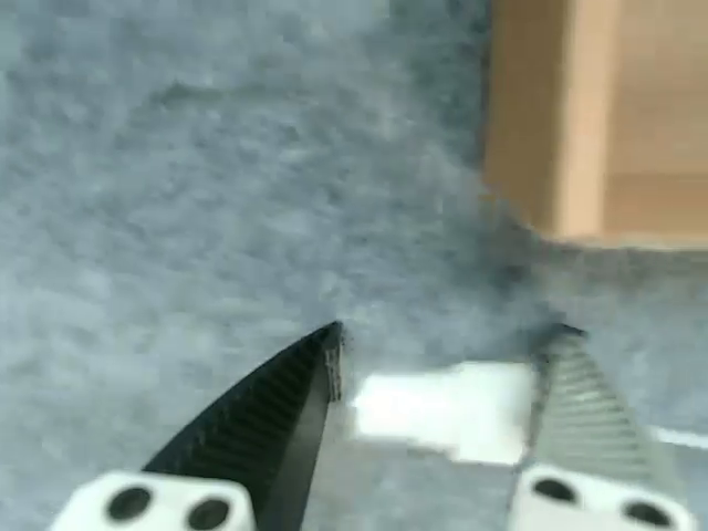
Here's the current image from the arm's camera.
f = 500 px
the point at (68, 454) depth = 5.2 inches
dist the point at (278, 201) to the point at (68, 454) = 3.6 inches
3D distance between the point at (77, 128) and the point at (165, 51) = 1.0 inches
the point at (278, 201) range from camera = 4.2 inches
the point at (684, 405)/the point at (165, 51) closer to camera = the point at (165, 51)
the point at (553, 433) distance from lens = 3.4 inches
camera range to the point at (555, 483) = 3.0 inches
